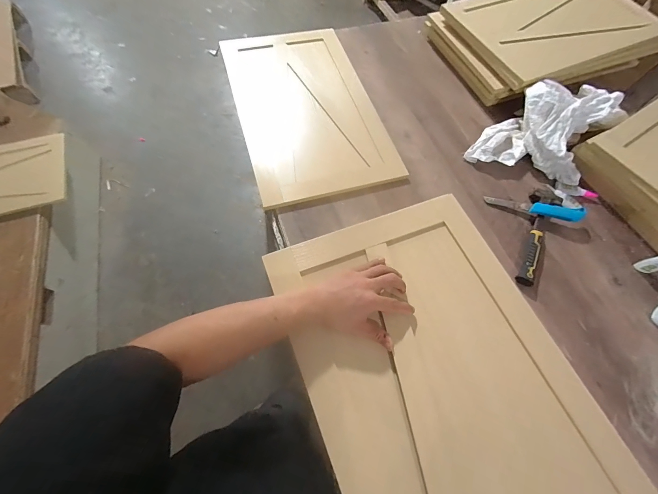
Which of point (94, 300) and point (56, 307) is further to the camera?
point (94, 300)

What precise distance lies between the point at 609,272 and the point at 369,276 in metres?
0.685

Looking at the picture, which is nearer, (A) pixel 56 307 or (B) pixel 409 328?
(B) pixel 409 328

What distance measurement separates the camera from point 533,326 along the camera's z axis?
47.4 cm

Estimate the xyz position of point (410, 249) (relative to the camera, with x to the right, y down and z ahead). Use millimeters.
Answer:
(147, 4, 519)

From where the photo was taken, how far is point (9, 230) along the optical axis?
1.176 metres

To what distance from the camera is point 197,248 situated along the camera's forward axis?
1671 millimetres

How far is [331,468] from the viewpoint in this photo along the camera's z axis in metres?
0.374

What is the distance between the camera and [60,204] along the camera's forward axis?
1287mm

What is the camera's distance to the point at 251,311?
1.224 ft

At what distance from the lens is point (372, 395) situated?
16.03 inches

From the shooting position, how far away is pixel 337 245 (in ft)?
1.706

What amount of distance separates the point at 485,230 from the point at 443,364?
0.419 metres

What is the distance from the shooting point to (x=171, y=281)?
154.8 cm

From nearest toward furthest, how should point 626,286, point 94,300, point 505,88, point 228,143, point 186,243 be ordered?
point 626,286
point 505,88
point 94,300
point 186,243
point 228,143

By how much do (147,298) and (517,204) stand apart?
162.8 centimetres

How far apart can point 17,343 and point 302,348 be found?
4.194ft

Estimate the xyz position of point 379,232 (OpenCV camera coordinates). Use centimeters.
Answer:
(9.3, -2.6, 53.2)

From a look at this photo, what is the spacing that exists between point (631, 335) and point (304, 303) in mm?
765

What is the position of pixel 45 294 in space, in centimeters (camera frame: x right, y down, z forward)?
(-114.8, 19.1, 116.5)

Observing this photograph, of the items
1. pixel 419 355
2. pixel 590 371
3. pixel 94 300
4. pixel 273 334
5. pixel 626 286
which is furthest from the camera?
pixel 94 300

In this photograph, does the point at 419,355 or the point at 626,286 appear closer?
the point at 419,355

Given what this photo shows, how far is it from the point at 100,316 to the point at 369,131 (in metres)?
1.487
